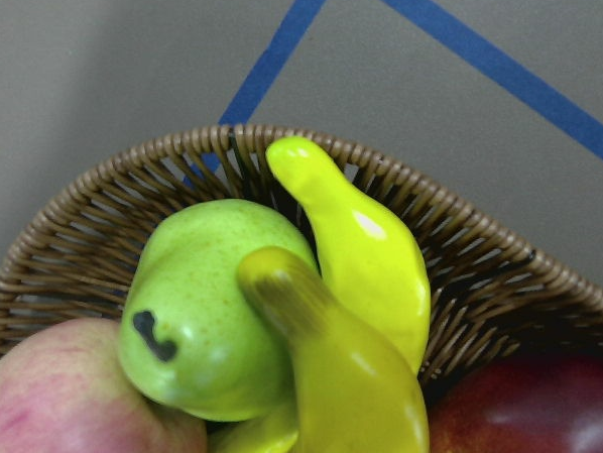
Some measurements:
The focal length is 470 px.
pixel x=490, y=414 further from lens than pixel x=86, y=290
no
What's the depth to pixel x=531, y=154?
around 18.0 centimeters
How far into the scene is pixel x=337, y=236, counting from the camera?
around 14.3 centimeters
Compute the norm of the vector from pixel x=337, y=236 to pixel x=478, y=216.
around 4.5 centimeters
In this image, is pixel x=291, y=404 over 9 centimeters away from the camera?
yes
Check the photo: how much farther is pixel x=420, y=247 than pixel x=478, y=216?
around 2.7 centimeters
